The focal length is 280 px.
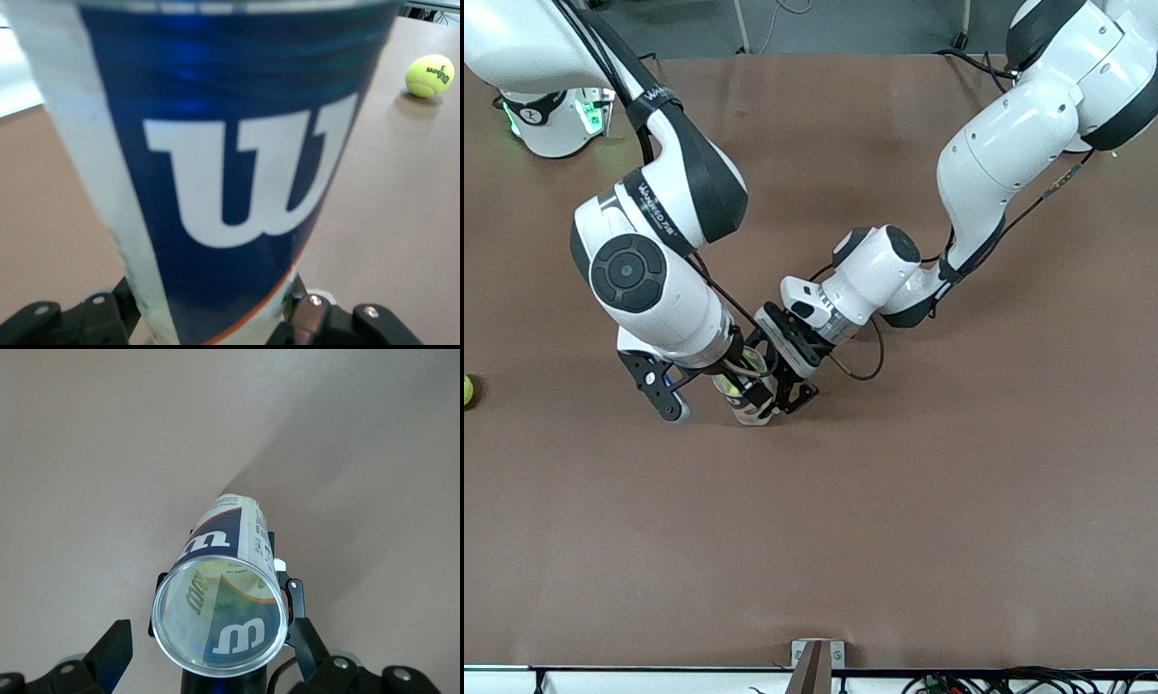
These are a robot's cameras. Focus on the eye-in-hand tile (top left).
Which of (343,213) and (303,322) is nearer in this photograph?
(303,322)

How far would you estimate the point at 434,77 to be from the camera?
440 mm

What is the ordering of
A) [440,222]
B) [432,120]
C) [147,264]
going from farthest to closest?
[432,120] > [440,222] > [147,264]

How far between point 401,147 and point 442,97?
0.211 metres

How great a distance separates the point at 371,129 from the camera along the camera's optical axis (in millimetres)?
392

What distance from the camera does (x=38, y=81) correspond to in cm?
5.4

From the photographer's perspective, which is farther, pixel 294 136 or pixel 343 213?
pixel 343 213

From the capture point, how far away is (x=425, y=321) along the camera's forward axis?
199mm

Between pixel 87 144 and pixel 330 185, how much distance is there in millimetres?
278

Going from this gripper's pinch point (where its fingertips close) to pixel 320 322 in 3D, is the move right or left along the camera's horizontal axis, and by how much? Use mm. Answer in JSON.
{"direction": "right", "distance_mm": 41}

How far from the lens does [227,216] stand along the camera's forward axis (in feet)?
0.223

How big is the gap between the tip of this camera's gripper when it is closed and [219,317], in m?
0.067

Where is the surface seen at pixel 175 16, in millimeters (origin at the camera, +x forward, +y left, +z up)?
(43, 9, 25)

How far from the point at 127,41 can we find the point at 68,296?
0.217m

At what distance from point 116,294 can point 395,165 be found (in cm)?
33.2

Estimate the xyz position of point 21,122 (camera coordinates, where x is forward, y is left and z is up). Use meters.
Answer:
(0.367, 0.280, 0.070)

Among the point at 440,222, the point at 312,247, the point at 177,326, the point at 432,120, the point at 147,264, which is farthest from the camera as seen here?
the point at 432,120

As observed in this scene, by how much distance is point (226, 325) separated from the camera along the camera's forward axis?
0.338 ft

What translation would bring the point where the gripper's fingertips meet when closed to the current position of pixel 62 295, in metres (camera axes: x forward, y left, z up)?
(0.037, 0.113, -0.026)

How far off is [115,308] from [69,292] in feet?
0.423

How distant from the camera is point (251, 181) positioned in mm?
63

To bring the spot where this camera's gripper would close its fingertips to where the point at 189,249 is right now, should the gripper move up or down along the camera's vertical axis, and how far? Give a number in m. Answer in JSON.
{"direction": "up", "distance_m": 0.043}

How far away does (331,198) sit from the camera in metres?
0.287

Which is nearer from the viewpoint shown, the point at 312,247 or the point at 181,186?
the point at 181,186

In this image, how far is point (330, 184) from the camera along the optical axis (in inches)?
11.67

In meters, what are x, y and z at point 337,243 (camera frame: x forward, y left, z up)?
(0.246, -0.093, -0.060)

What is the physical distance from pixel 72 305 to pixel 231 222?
0.622ft
